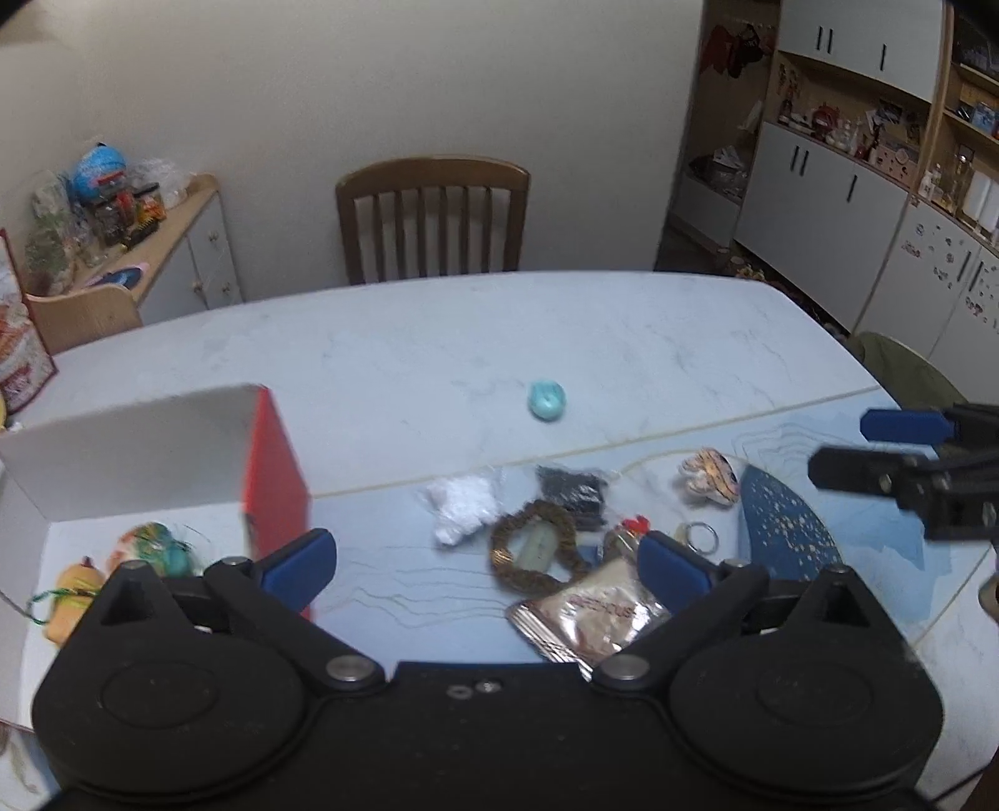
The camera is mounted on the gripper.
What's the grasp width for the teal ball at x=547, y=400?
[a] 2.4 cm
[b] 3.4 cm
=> b
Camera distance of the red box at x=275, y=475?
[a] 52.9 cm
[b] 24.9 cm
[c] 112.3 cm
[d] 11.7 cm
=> b
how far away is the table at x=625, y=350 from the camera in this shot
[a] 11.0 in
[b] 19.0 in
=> b
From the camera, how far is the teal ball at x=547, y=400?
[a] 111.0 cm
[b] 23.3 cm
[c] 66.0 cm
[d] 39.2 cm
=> d
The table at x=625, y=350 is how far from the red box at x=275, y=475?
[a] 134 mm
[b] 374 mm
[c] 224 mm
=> b
